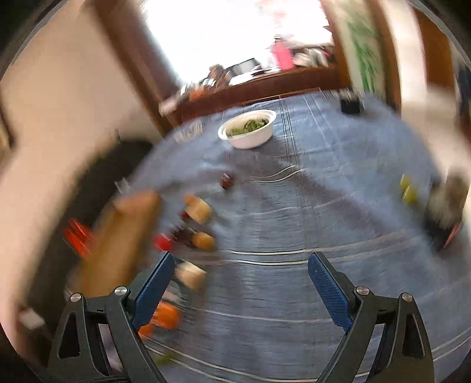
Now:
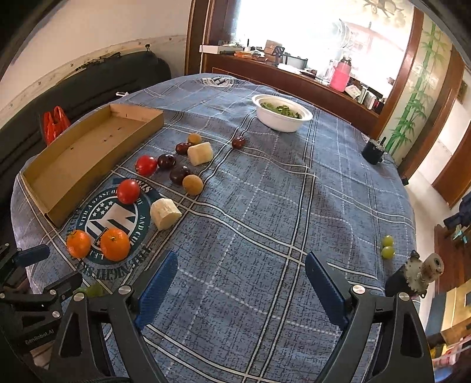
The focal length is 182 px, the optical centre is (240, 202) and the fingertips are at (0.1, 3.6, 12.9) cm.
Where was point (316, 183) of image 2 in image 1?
[307, 176]
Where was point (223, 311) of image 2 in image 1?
[266, 334]
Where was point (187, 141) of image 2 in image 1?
[186, 205]
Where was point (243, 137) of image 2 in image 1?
[227, 175]
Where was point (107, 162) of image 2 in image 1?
[132, 254]
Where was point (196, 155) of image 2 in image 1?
[196, 215]
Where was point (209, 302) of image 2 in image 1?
[253, 331]
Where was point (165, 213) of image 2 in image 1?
[191, 278]
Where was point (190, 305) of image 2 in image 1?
[240, 339]
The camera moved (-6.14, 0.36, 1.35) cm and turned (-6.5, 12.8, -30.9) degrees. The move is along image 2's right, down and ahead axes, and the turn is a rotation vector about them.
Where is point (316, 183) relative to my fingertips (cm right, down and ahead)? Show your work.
Same point in image 1: (307, 176)
Lens distortion: small
Without the rotation = (307, 176) rotated by (6.5, -12.8, 30.9) degrees = (275, 184)
Shift in x = 275 - 316 = -41 px
Pixels from centre = 275 - 240 = 35 px
Depth = (focal length · move right - pixels from centre · move ahead) / shift = (182 · (-6.14) - 35 · 1.35) / (-41) = (-1117.48 - 47.25) / (-41) = -1164.73 / (-41) = 28.4 cm
Right of the camera ≈ 12.8 cm
Down from the camera ≈ -3.2 cm
From the fingertips = (right, down, depth) - fingertips = (12.8, -3.2, 28.4) - (0.1, 3.6, 12.9) = (12.7, -6.8, 15.5) cm
Would the fingertips close on that exact spot? no
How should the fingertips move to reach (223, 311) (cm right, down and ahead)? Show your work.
Same point in image 1: (266, 334)
Lens distortion: too large to triangulate
Depth by eye ≈ 14.9 cm
Right of the camera ≈ -1.6 cm
Down from the camera ≈ 10.3 cm
From the fingertips = (right, down, depth) - fingertips = (-1.6, 10.3, 14.9) - (0.1, 3.6, 12.9) = (-1.7, 6.7, 2.0) cm
Would the fingertips close on that exact spot? no
